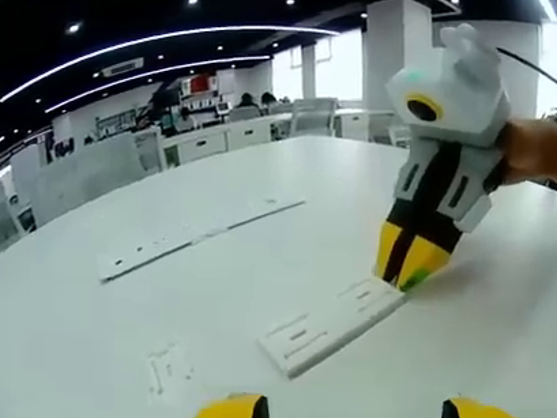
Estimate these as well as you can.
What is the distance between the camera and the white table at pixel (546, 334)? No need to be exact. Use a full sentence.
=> Along the camera's viewing axis, the white table at pixel (546, 334) is 12cm out.
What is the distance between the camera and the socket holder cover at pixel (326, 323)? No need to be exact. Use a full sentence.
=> The socket holder cover at pixel (326, 323) lies at roughly 19cm from the camera.
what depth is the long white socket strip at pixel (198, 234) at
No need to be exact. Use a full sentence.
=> Relative to the camera, the long white socket strip at pixel (198, 234) sits at a depth of 37cm.
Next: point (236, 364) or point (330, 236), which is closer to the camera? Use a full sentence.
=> Of point (236, 364) and point (330, 236), the shallower in depth is point (236, 364).
